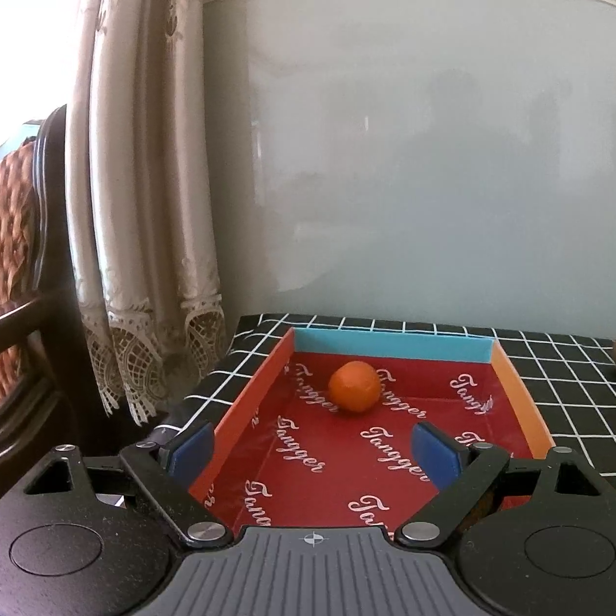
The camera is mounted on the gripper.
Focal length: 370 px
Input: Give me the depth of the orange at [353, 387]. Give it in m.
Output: 0.263 metres.
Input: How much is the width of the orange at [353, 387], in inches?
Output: 1.5 inches.
